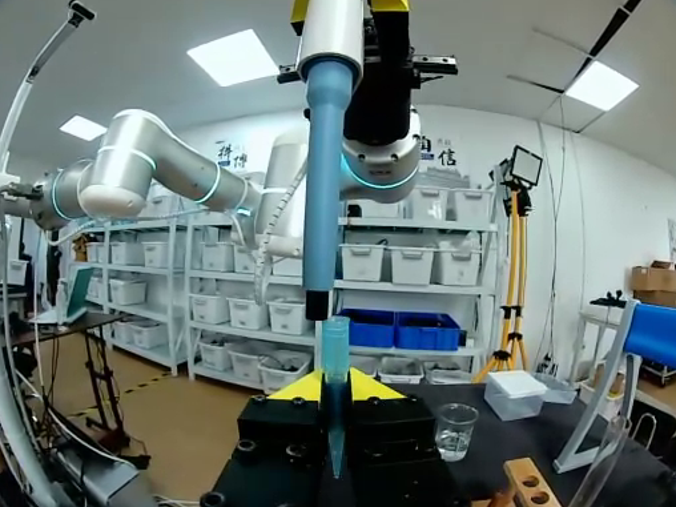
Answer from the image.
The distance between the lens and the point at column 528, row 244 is 2.10 m.
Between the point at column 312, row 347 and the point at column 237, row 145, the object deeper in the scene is the point at column 237, row 145.
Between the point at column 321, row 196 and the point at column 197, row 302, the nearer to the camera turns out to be the point at column 321, row 196.
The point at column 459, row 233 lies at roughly 2.02 m from the camera.
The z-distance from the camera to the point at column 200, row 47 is 1.47 m.
